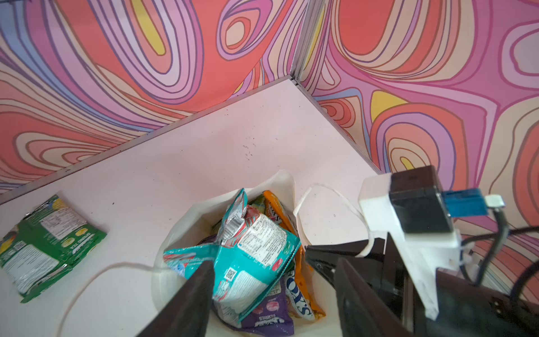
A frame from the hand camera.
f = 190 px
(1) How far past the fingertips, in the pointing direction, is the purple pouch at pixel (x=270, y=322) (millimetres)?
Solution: approximately 86 mm
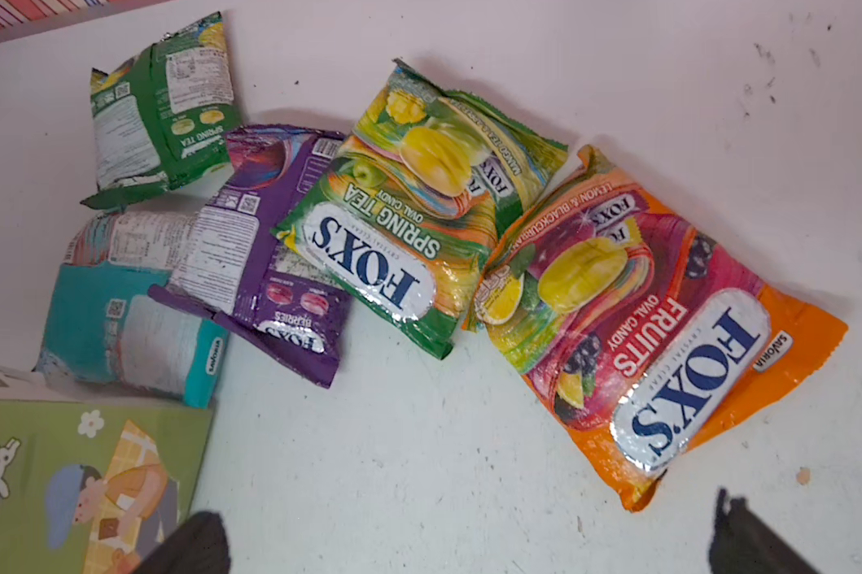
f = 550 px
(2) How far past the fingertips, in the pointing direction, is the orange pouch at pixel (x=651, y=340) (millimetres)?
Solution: approximately 159 mm
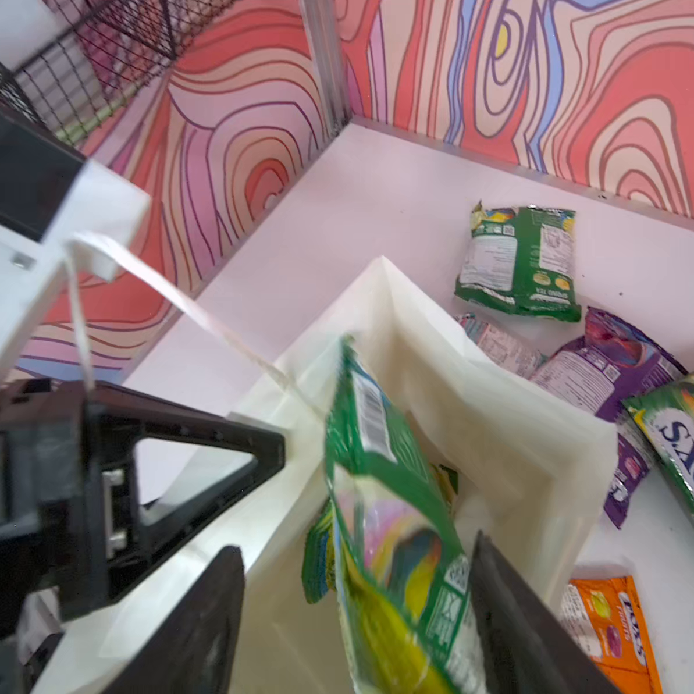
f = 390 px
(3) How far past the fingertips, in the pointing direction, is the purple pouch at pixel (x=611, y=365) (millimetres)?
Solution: approximately 254 mm
